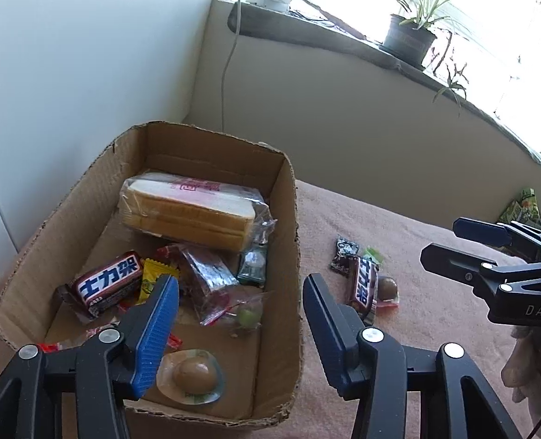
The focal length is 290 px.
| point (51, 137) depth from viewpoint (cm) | 20.4 |
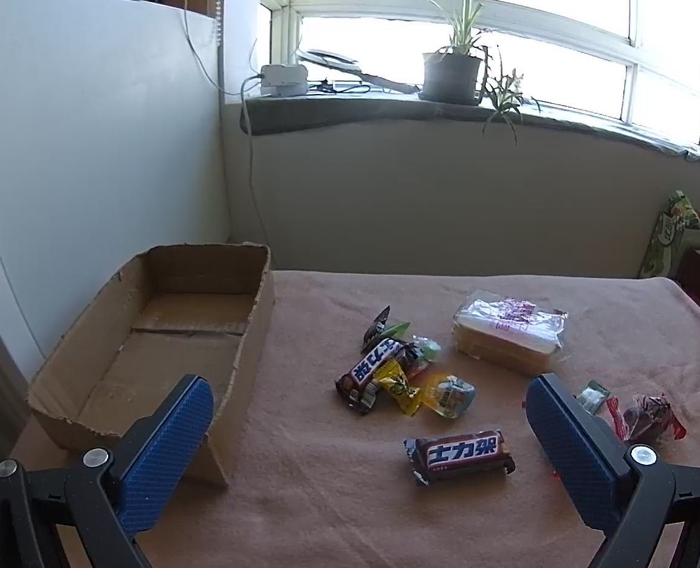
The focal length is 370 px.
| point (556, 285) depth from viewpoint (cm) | 44.6 |
